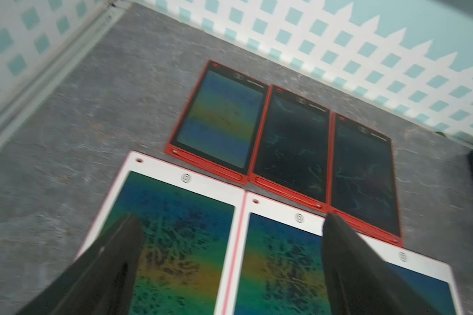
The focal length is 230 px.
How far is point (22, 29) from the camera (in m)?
0.363
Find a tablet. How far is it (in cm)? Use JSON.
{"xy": [212, 139], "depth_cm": 45.1}
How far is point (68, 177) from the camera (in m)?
0.348
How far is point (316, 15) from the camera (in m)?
0.471
